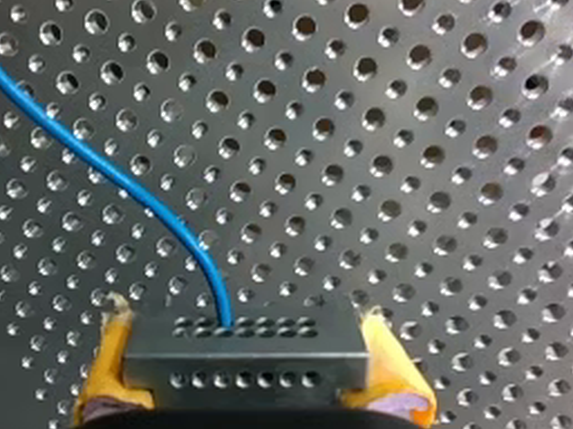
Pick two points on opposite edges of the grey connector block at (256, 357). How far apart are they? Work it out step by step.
True size: about 4.0 cm
Edges: (124, 369), (364, 348)
Apparent size = sqrt((364 - 124)^2 + (369 - 348)^2) = 241 px
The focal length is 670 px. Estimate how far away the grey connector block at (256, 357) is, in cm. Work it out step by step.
Distance = focal length * true size / apparent size = 670 * 4.0 / 241 = 11.1 cm
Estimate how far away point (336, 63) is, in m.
0.263
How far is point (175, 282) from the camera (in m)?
0.316
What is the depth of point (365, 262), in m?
0.296
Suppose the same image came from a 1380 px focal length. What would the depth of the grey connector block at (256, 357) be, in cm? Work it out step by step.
Distance = focal length * true size / apparent size = 1380 * 4.0 / 241 = 22.9 cm
